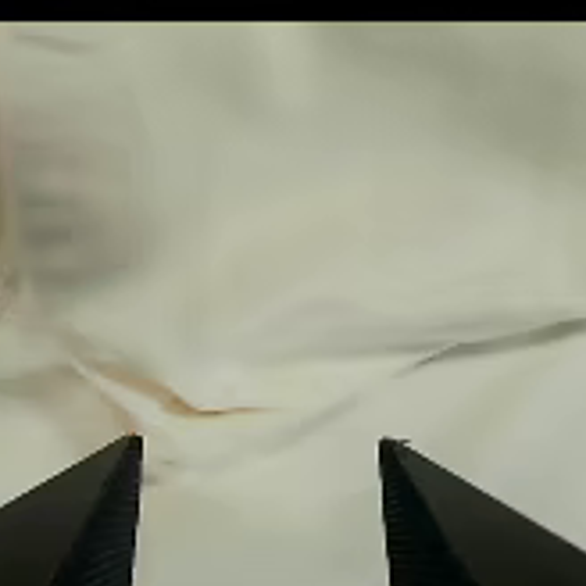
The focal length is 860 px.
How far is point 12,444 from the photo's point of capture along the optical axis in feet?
0.702

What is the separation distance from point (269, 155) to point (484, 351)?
10.3cm

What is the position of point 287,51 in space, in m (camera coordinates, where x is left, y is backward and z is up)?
(0.001, -0.215, 0.059)

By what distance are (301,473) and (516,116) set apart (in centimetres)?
12.3

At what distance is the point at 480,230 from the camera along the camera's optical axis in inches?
10.28

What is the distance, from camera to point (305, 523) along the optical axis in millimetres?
264

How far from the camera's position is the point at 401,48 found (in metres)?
0.229

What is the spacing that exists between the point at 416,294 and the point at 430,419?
1.82 inches

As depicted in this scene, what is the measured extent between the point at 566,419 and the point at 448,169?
113 mm

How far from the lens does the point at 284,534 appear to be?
262mm

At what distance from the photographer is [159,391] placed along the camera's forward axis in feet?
0.744

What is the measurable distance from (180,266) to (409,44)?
0.274ft

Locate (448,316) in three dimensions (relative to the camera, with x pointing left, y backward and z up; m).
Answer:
(-0.047, -0.263, -0.007)

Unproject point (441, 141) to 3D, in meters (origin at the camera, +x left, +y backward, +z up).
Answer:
(-0.042, -0.244, 0.043)

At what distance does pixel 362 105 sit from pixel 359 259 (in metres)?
0.042

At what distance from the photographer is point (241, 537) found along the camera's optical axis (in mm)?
254

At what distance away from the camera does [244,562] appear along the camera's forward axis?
0.845 feet

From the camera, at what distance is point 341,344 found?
25.0 cm
